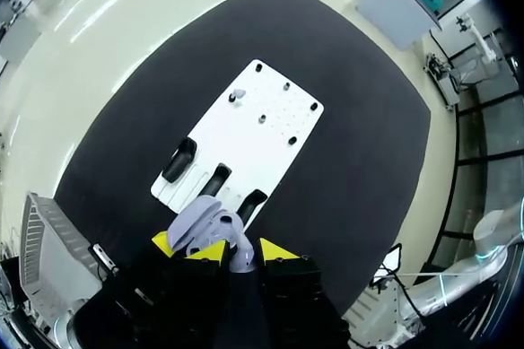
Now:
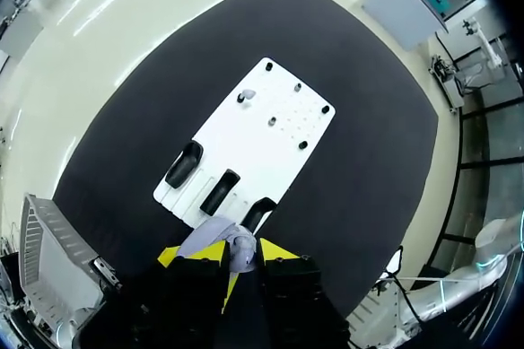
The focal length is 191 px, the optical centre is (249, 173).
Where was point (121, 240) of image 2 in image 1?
[120, 236]
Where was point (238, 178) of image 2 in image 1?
[229, 171]
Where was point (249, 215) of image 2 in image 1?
[242, 208]
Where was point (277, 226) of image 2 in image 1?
[269, 219]
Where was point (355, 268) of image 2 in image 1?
[351, 262]
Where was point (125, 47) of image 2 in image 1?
[123, 52]
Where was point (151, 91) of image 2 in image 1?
[148, 93]
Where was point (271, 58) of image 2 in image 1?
[260, 60]
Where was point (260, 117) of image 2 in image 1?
[251, 115]
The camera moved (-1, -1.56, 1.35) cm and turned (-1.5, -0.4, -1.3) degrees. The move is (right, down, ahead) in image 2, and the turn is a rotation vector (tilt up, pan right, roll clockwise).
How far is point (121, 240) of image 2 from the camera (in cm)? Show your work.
In image 1: (120, 236)
Lens distortion: too large to triangulate
Depth by eye ≈ 24.9 cm
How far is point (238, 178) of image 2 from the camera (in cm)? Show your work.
In image 1: (229, 171)
Lens distortion: small
Corrected for the turn = (229, 171) rotated by (1.5, 0.4, 1.3) degrees = (230, 166)
Parallax in y = 166 - 178 = -12 px
Pixels from centre = 166 - 173 = -7 px
Depth = (focal length × move down - pixels from centre × move ahead) / parallax = (191 × (-1.56) - (-7) × 1.35) / (-12) = (-297.96 - (-9.45)) / (-12) = -288.51 / (-12) = 24.0 cm
